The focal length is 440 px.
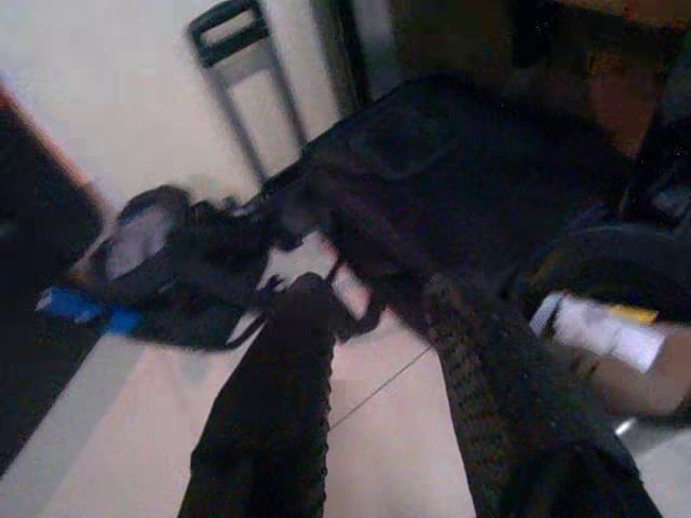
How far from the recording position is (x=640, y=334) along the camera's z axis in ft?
1.65

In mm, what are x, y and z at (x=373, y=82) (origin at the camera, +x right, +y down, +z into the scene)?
(53, -386, 958)

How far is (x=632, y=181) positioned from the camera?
0.52 meters

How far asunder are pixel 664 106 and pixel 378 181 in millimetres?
377

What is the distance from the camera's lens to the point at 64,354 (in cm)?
83.5

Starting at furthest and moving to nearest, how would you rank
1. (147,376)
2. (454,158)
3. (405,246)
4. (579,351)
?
(147,376)
(454,158)
(405,246)
(579,351)

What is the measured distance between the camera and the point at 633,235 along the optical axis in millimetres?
518

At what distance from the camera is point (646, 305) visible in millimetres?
559

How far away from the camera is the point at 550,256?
0.54 m

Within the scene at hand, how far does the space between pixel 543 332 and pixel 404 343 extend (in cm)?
26.8

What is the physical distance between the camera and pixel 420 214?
24.82 inches

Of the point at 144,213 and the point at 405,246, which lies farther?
the point at 144,213

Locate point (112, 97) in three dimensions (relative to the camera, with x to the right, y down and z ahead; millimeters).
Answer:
(-395, -271, 732)

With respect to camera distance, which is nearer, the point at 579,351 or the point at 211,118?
the point at 579,351

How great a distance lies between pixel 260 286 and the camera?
86.9 centimetres

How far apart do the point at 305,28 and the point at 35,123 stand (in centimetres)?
50.4

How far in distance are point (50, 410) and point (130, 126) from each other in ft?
1.81

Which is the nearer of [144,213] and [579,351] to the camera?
[579,351]

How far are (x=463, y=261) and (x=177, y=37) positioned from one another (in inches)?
23.65

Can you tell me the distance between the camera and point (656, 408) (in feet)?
1.44

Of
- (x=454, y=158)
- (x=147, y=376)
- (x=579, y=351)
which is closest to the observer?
(x=579, y=351)

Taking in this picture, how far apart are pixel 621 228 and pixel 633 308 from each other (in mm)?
124

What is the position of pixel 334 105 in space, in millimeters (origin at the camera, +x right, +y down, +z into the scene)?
(-32, -343, 977)
